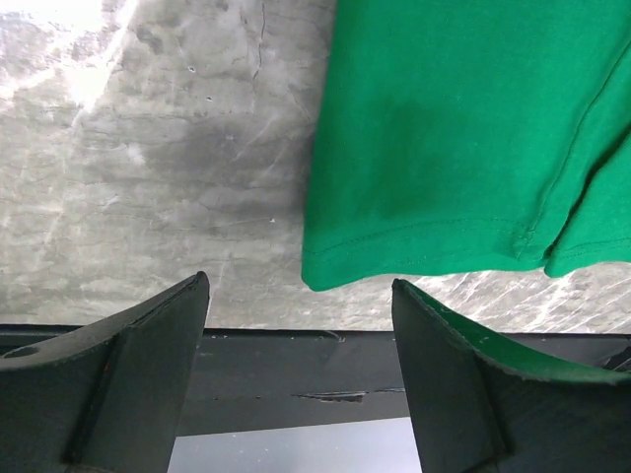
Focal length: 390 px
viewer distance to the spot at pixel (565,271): 22.5 centimetres.
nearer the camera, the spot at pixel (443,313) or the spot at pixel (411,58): The spot at pixel (443,313).
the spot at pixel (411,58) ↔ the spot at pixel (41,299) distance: 18.9 centimetres.
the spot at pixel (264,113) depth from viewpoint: 13.9 centimetres.
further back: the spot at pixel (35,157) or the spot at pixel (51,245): The spot at pixel (51,245).
